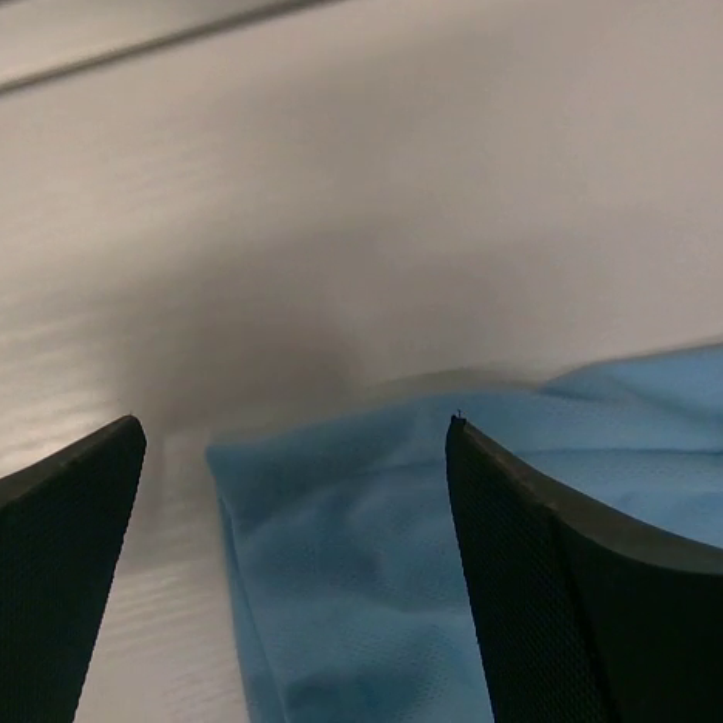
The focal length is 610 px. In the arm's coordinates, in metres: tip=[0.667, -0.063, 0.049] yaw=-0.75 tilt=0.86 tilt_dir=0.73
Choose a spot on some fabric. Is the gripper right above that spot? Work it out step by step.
Fabric: pixel (691, 441)
Spot straight below the gripper: (285, 412)
Offset right in the image ≈ 0.127 m
Offset up in the image ≈ -0.010 m
Image right, in the arm's axes = (cos(yaw), sin(yaw)) = (cos(-0.75), sin(-0.75)) = (0.732, -0.682)
Image up, in the arm's axes = (-sin(yaw), cos(yaw)) = (0.682, 0.732)
Move = offset right · image right + offset up · image up = 0.127 · (0.732, -0.682) + (-0.010) · (0.682, 0.732) = (0.086, -0.094) m
Goal = tip + move = (0.667, -0.063) + (0.086, -0.094) = (0.753, -0.157) m
Length of the move = √(0.086² + (-0.094)²) = 0.127 m
Lined up (within 0.02 m)? 0.127 ≥ 0.02, so no
